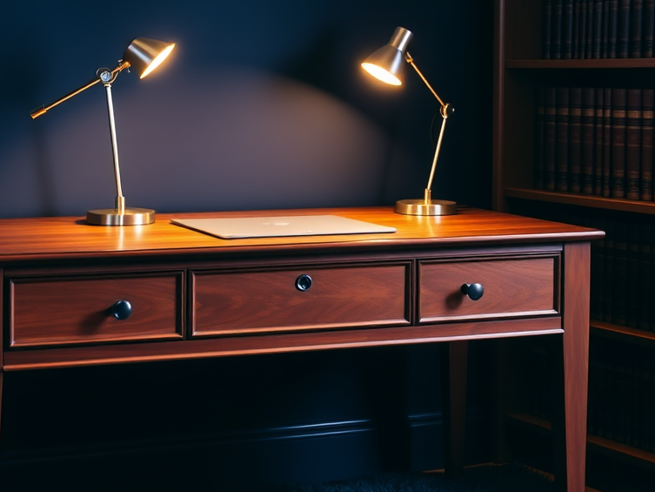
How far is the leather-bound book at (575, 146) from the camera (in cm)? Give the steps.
Opposite edges: (576, 87), (574, 193)
True size ≈ 27.6 cm
Size in pixels = √((576 - 574)² + (193 - 87)²) = 106 px
Focal length ≈ 1180 px
Distance = focal length × true size / size in pixels = 1180 × 27.6 / 106 = 307.2 cm
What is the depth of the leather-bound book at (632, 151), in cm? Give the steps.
Opposite edges: (634, 89), (633, 199)
True size ≈ 27.1 cm
Size in pixels = √((634 - 633)² + (199 - 89)²) = 110 px
Distance = focal length × true size / size in pixels = 1180 × 27.1 / 110 = 290.7 cm
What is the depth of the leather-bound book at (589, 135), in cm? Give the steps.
Opposite edges: (589, 87), (588, 195)
True size ≈ 27.6 cm
Size in pixels = √((589 - 588)² + (195 - 87)²) = 108 px
Distance = focal length × true size / size in pixels = 1180 × 27.6 / 108 = 301.6 cm
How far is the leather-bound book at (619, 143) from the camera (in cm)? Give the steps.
Opposite edges: (619, 88), (618, 198)
True size ≈ 27.3 cm
Size in pixels = √((619 - 618)² + (198 - 88)²) = 110 px
Distance = focal length × true size / size in pixels = 1180 × 27.3 / 110 = 292.9 cm
